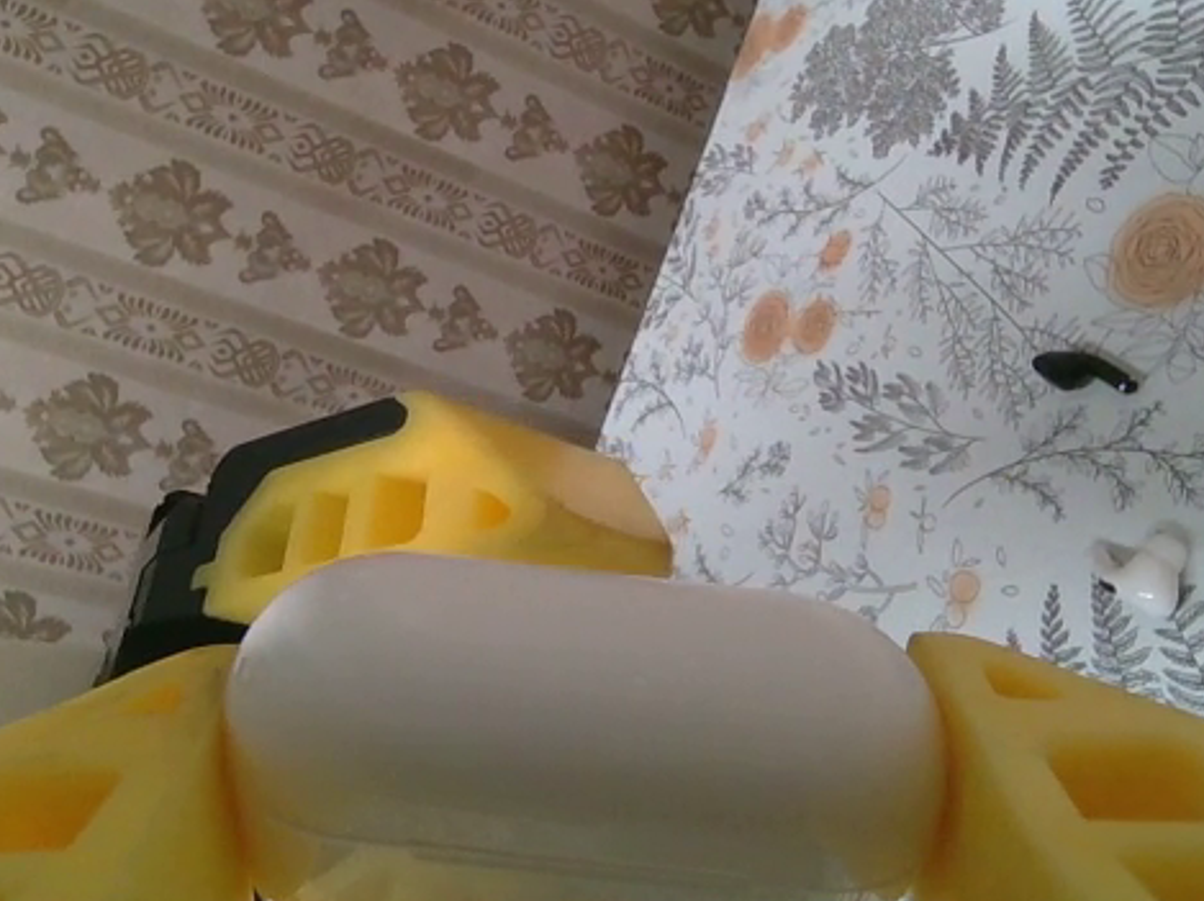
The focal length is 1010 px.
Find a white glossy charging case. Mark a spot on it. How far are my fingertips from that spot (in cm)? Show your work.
Where the fingertips would meet: pixel (579, 699), depth ≈ 9.3 cm
White glossy charging case: pixel (586, 707), depth ≈ 7.2 cm
Forward = object depth - fingertip depth = 7.2 - 9.3 = -2.1 cm
Right of the fingertips ≈ 0.0 cm
Down from the fingertips ≈ -0.8 cm
Total distance = √(forward² + right² + down²) = √((-2.1)² + 0.0² + (-0.8)²) = 2.2 cm
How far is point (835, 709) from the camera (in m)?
0.07
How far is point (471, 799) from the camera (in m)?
0.07
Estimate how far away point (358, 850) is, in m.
0.07
